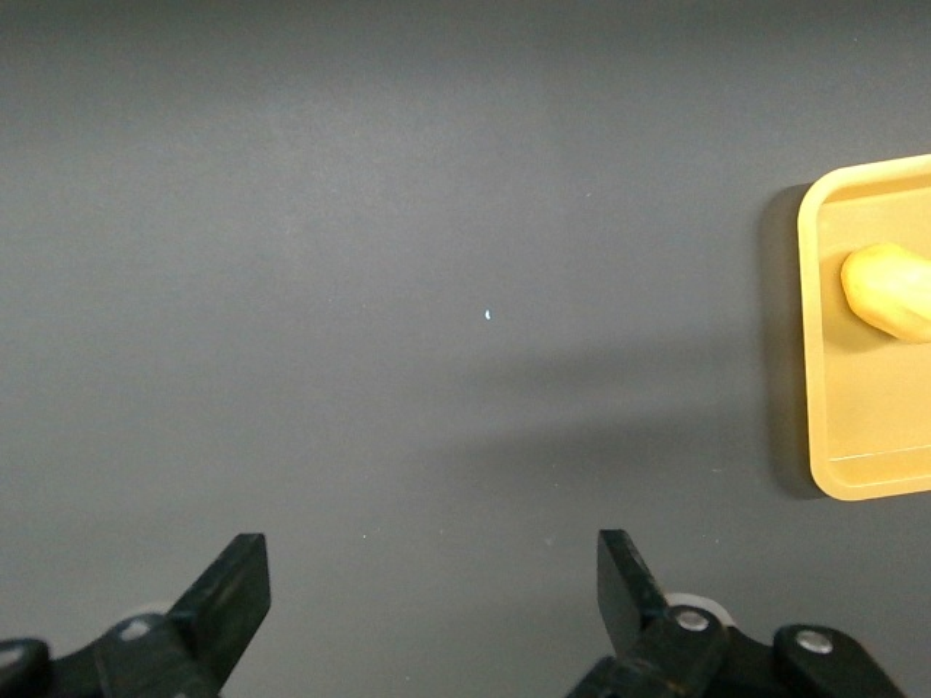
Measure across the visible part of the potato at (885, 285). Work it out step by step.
Physical size: about 6.4 cm
Edges: (885, 245), (885, 332)
Apparent size = 332 - 245 = 87 px
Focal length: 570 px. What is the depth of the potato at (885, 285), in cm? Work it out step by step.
Depth = focal length * physical size / apparent size = 570 * 6.4 / 87 = 41.9 cm
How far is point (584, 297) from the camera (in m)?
0.451
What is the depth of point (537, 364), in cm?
46.0
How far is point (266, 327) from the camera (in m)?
0.454
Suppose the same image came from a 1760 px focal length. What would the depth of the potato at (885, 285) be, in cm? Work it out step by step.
Depth = focal length * physical size / apparent size = 1760 * 6.4 / 87 = 129.5 cm
